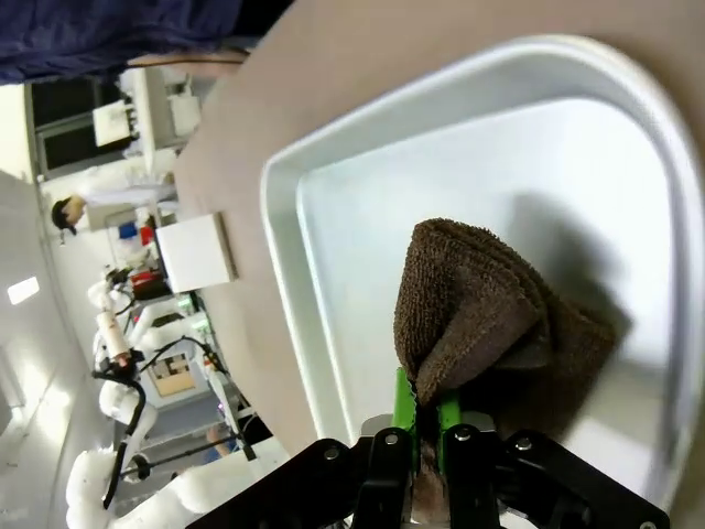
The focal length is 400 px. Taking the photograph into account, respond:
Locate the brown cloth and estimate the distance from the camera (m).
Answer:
(475, 308), 0.111 m

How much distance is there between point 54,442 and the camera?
272.6cm

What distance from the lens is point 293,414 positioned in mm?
534

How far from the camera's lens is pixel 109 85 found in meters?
4.691

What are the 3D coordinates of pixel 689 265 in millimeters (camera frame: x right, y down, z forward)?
(94, -3, 81)

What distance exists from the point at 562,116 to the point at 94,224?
6.050m

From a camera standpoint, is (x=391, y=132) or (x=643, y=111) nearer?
(x=643, y=111)

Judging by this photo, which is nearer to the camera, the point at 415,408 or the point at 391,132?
the point at 415,408

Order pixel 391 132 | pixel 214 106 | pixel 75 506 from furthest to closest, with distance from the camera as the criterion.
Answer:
pixel 75 506 → pixel 214 106 → pixel 391 132

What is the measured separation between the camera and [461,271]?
113 millimetres

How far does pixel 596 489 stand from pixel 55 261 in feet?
20.423

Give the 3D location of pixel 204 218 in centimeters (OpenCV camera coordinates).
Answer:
(-20.9, -8.4, 56.1)

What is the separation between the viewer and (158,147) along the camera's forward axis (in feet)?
4.830

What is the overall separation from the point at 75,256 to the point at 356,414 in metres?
5.943

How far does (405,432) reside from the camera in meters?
0.101

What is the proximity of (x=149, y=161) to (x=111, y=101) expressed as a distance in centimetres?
448.3

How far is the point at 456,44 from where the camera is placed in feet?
0.450

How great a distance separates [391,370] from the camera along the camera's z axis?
0.259 meters
